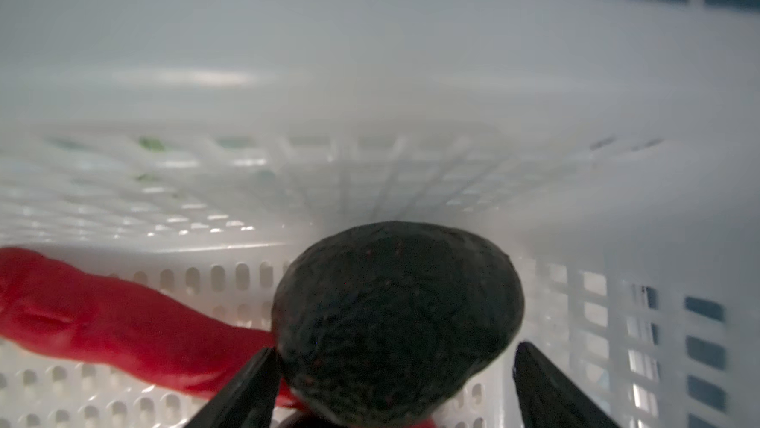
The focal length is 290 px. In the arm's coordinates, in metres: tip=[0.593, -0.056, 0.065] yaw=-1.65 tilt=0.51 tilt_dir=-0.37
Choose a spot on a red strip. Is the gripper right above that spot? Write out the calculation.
Red strip: pixel (107, 317)
Going straight down, the gripper lands at: (388, 361)
Error right in the image ≈ -0.096 m
Error up in the image ≈ 0.011 m
Image right, in the arm's axes = (cos(yaw), sin(yaw)) = (cos(-1.65), sin(-1.65)) = (-0.079, -0.997)
Image up, in the arm's axes = (-sin(yaw), cos(yaw)) = (0.997, -0.079)
Move = error right × image right + error up × image up = -0.096 × (-0.079, -0.997) + 0.011 × (0.997, -0.079) = (0.019, 0.095) m
New position = tip + move = (0.593, -0.056) + (0.019, 0.095) = (0.612, 0.039) m
Distance to move = √(0.019² + 0.095²) = 0.097 m
Lined up (within 0.02 m)? 0.097 ≥ 0.02, so no
